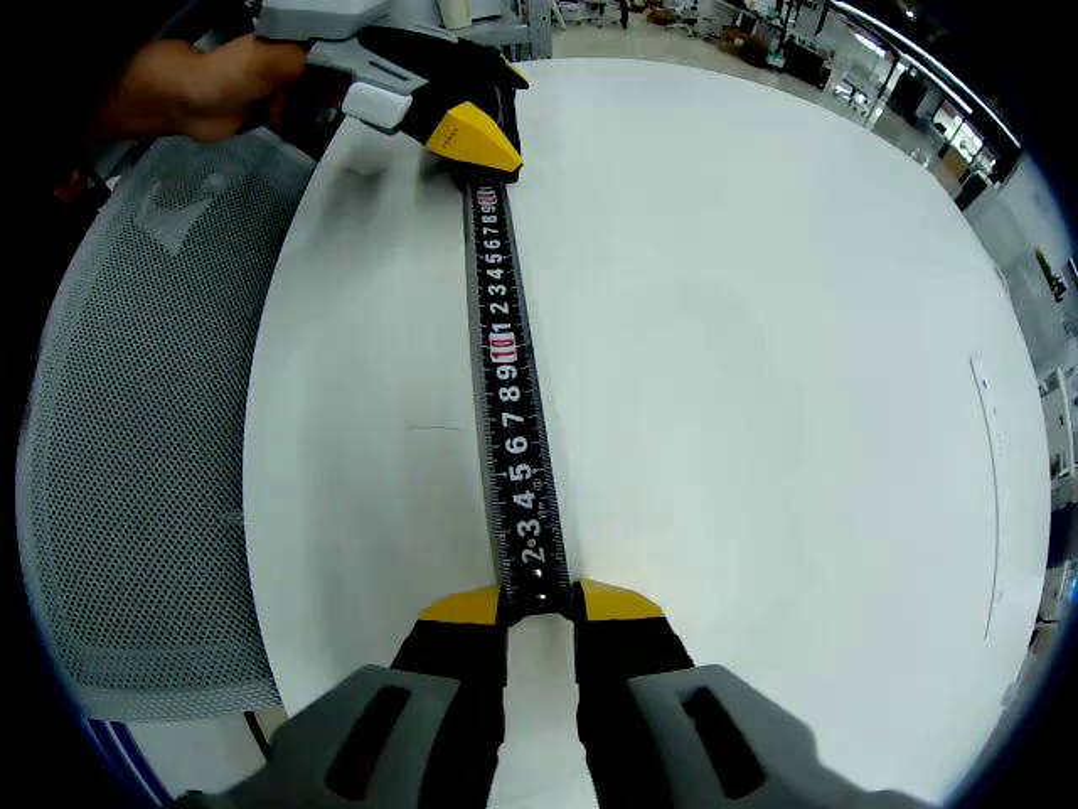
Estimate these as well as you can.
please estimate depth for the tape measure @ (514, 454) Roughly 5 in from the viewpoint.
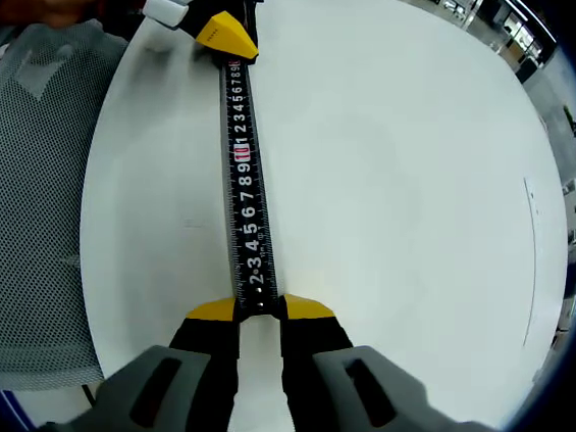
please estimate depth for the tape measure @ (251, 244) Roughly 5 in from the viewpoint.
